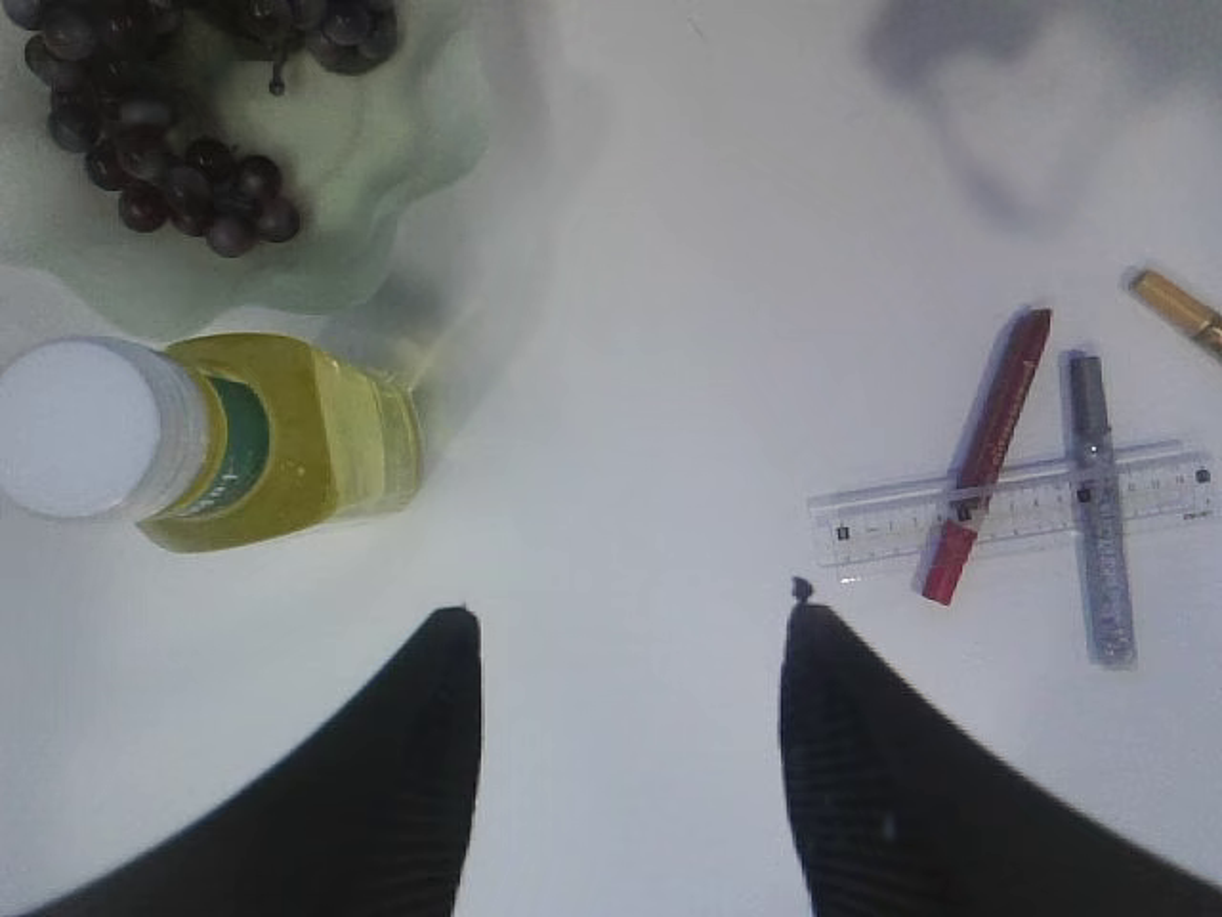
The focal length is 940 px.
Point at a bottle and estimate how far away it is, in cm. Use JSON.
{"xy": [222, 440], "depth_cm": 22.5}
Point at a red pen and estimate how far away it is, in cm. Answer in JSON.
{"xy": [1024, 348], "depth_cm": 40.0}
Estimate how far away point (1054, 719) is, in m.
0.400
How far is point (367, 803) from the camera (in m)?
0.076
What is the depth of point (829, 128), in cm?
41.2
